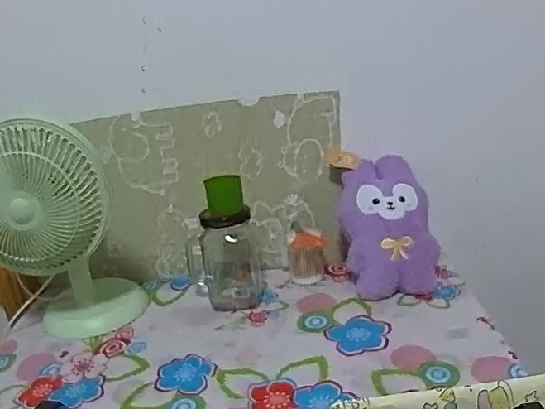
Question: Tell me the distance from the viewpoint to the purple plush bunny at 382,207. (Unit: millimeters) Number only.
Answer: 729

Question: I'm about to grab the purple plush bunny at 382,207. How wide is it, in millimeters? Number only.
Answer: 120

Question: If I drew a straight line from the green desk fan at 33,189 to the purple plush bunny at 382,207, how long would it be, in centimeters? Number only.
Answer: 47.8

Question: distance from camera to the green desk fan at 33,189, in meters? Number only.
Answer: 0.567

